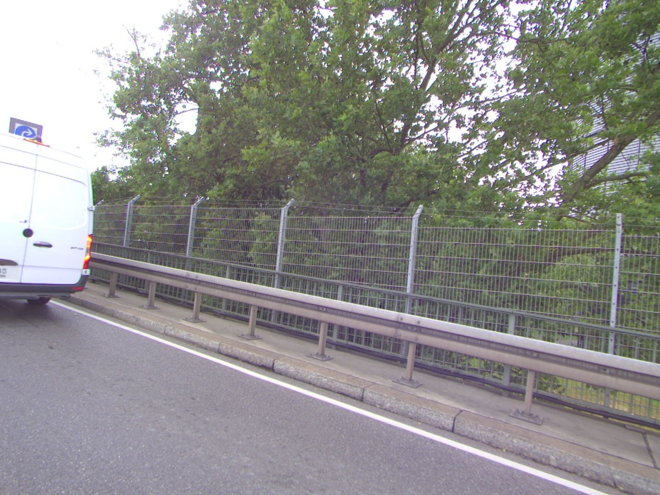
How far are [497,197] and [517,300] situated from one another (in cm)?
190

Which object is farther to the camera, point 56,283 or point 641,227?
point 56,283

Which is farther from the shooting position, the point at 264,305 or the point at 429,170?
the point at 429,170

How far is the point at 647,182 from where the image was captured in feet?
23.6

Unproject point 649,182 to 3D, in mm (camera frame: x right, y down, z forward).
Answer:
(5010, -976, 6213)

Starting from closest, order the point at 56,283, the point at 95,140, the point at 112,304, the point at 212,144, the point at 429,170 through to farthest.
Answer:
the point at 56,283 < the point at 429,170 < the point at 112,304 < the point at 212,144 < the point at 95,140

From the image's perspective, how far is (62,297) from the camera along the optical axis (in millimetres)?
6262

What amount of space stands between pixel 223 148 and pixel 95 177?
6.39 m

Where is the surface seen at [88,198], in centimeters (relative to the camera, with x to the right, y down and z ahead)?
(-377, -73, 657)

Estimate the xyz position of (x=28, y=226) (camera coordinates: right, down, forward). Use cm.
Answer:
(-418, -28, 585)

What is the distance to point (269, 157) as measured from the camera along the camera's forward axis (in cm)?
925

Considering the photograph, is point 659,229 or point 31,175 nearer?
point 31,175

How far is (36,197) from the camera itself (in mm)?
5943

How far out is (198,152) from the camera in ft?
42.9

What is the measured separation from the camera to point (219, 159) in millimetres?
12294

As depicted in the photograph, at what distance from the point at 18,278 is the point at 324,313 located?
426 centimetres

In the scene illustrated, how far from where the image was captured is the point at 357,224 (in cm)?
947

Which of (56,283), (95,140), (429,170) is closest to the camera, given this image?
(56,283)

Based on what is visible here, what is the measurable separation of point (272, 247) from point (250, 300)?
3.68 m

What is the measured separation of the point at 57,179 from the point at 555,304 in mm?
7454

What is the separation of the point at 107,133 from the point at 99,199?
16.0 metres

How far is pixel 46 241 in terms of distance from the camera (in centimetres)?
604

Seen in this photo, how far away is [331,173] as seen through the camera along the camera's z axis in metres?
8.17
